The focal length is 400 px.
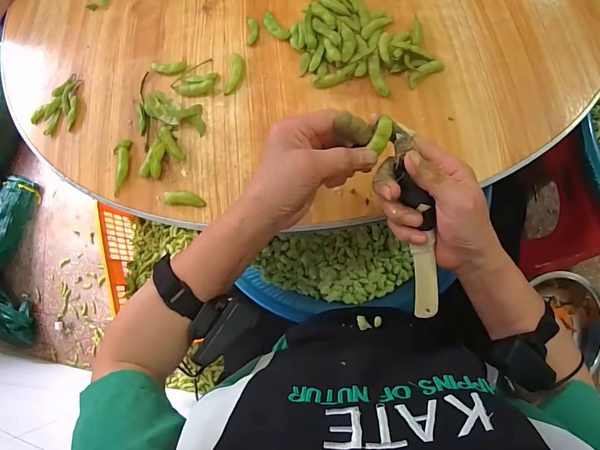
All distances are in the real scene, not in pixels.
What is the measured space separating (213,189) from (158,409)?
235 mm

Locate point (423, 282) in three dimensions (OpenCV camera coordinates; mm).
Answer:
(112, 52, 343)

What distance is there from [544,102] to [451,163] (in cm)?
20.1

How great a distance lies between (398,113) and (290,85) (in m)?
0.124

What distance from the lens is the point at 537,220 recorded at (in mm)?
1089

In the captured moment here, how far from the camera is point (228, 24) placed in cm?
44.8

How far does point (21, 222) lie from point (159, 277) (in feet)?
4.670

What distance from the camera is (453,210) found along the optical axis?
0.960ft

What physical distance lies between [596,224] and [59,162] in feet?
2.996

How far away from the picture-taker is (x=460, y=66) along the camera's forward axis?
0.404 meters

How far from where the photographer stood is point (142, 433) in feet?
0.761

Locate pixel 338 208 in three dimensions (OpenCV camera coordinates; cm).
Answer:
(3.9, -1.7, 39.6)

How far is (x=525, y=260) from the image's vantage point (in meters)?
0.933

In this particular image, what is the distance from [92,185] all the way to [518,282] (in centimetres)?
48.4

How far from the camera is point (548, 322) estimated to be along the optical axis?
12.33 inches

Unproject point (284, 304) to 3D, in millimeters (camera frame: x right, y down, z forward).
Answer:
(-22, 107, 524)

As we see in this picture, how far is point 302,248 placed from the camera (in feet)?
1.905

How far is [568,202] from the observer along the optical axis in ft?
2.183
